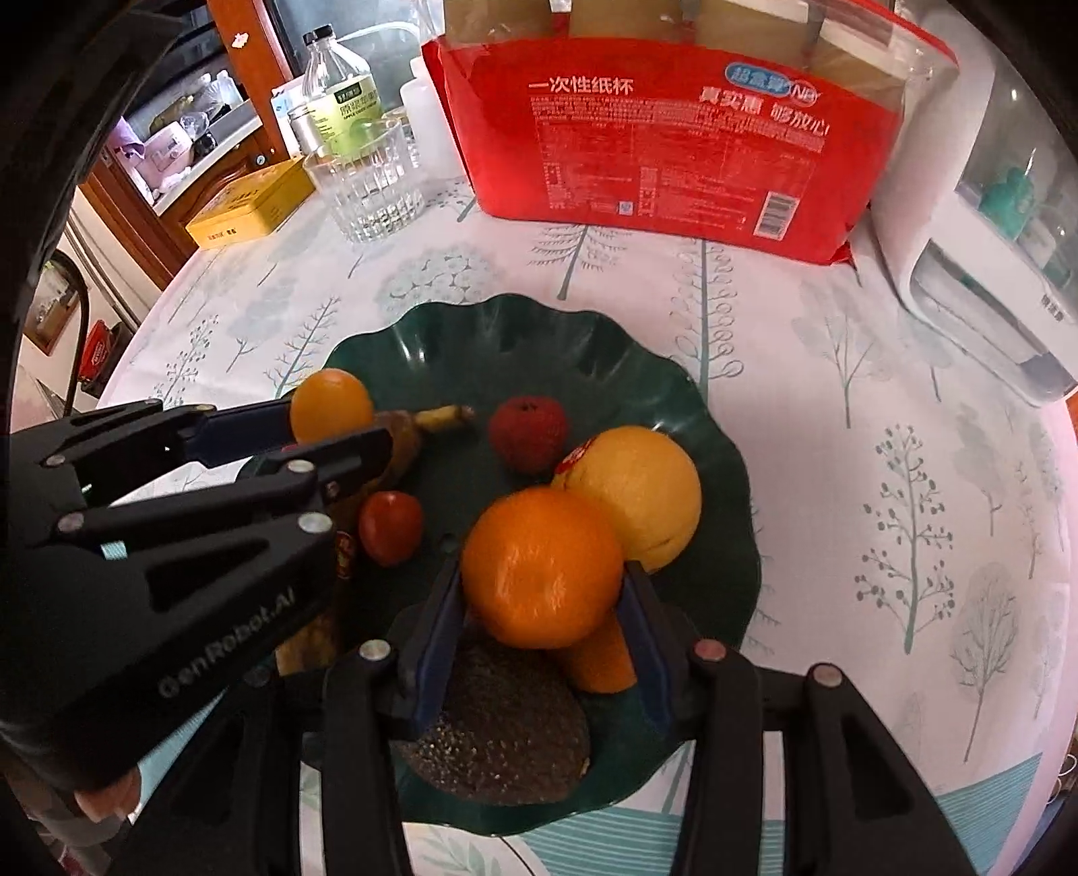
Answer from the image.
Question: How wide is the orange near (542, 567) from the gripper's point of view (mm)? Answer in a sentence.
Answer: The orange near (542, 567) has a width of 44 mm.

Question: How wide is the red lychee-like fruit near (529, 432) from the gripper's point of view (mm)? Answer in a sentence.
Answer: The red lychee-like fruit near (529, 432) has a width of 33 mm.

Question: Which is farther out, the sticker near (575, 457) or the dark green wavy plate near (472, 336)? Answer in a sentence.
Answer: Of the sticker near (575, 457) and the dark green wavy plate near (472, 336), the more remote from the camera is the dark green wavy plate.

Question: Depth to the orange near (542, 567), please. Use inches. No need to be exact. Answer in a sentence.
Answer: The orange near (542, 567) sits 4 in from the camera.

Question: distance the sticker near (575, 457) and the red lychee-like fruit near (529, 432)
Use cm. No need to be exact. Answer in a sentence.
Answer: The distance of the sticker near (575, 457) from the red lychee-like fruit near (529, 432) is about 3 cm.

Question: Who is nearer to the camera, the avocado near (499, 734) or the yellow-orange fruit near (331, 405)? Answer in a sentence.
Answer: Comparing the avocado near (499, 734) and the yellow-orange fruit near (331, 405), the smaller distance from the camera belongs to the avocado.

